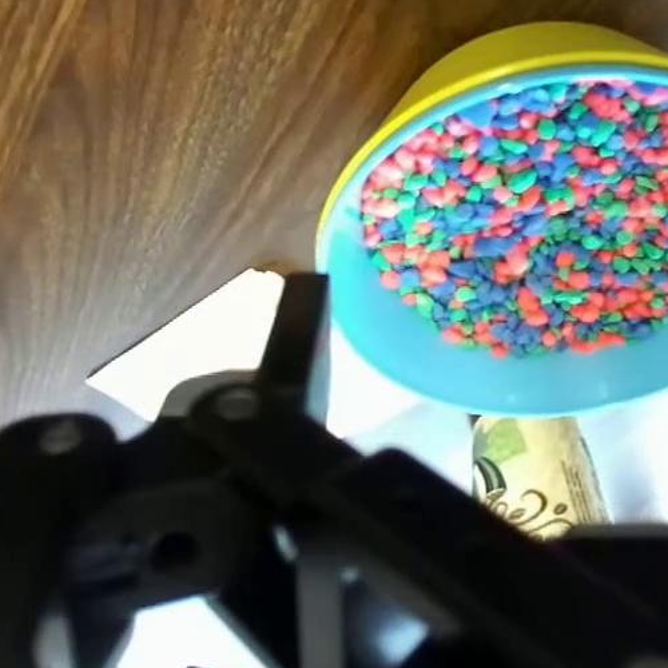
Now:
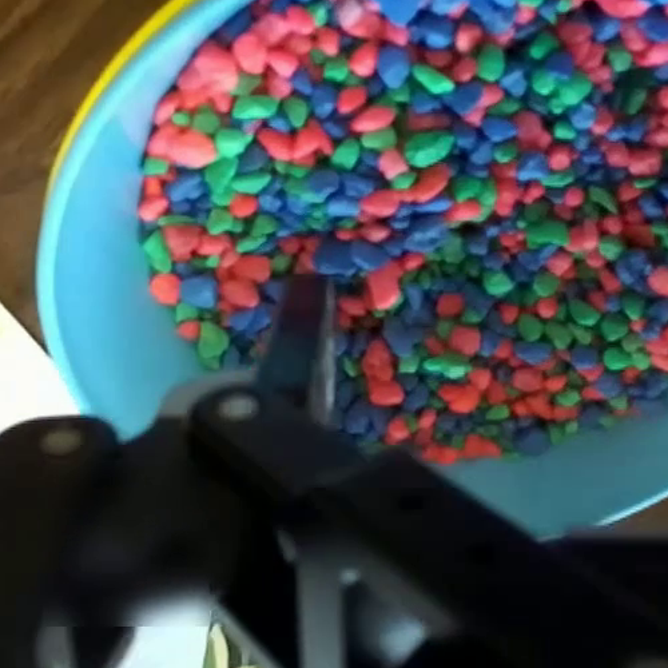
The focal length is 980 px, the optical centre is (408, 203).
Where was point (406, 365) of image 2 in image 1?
[544, 299]
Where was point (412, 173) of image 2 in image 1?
[516, 196]
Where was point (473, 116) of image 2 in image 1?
[545, 158]
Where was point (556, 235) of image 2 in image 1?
[620, 210]
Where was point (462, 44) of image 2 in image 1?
[526, 124]
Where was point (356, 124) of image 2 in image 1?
[475, 178]
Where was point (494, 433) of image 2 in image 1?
[616, 330]
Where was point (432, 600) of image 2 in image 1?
on the gripper
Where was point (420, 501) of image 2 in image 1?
on the gripper
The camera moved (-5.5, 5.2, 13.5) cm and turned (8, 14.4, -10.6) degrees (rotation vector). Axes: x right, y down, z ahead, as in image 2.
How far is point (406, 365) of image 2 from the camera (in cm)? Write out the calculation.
Same point in image 1: (544, 299)
Lens distortion: small
Corrected for the turn = (544, 299) rotated by (-8, -14.4, 10.6) degrees = (264, 441)
Parallax in x = 264 - 406 = -142 px
Pixels from centre = 264 - 408 = -144 px
Depth = (focal length * move right - pixels from centre * move ahead) / parallax = (980 * (-5.5) - (-144) * 13.5) / (-142) = (-5390 - (-1944)) / (-142) = -3446 / (-142) = 24.3 cm
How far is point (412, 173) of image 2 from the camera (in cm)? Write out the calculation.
Same point in image 1: (516, 196)
Lens distortion: small
Corrected for the turn = (516, 196) rotated by (-8, -14.4, 10.6) degrees = (256, 331)
Parallax in y = 331 - 173 = 158 px
Pixels from centre = 331 - 203 = 128 px
Depth = (focal length * move down - pixels from centre * move ahead) / parallax = (980 * 5.2 - 128 * 13.5) / 158 = (5096 - 1728) / 158 = 3368 / 158 = 21.3 cm
